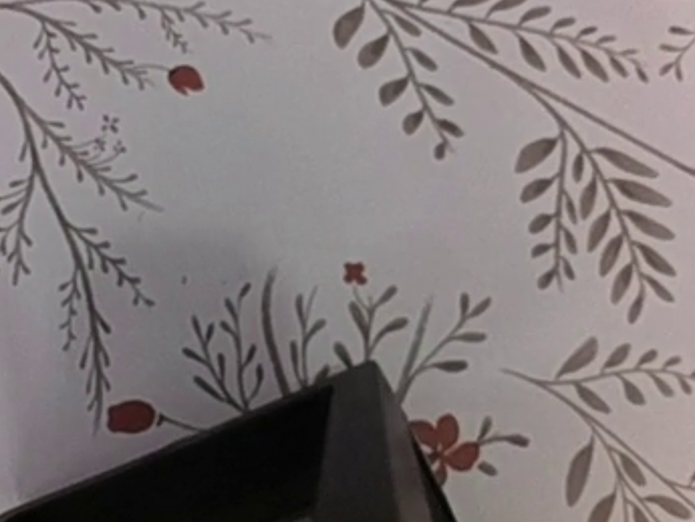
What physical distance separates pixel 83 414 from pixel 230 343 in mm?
28

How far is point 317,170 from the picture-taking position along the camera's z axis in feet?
0.39

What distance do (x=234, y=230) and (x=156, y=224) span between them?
0.046 ft

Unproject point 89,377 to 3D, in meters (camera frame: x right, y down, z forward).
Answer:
(-0.044, 0.020, 0.110)

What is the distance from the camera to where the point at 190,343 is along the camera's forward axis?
11.2cm

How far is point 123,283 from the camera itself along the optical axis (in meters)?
0.11

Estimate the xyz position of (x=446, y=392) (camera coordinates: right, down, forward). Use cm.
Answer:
(1.6, 2.2, 11.2)

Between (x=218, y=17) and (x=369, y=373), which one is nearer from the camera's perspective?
(x=369, y=373)

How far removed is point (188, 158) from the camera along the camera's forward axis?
119 mm

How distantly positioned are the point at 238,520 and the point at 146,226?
0.173 ft

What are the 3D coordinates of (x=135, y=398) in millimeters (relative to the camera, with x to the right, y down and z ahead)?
(-35, 23, 109)

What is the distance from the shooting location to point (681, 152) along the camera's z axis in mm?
123

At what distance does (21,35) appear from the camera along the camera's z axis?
0.12 metres

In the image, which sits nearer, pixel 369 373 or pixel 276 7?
pixel 369 373

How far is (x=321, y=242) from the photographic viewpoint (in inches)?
4.58

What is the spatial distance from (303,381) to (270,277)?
1.8 cm

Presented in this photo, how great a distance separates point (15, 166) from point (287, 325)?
0.06 meters

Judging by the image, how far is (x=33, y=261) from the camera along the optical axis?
114 mm

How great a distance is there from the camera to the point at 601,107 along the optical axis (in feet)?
0.41

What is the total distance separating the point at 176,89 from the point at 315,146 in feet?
0.09
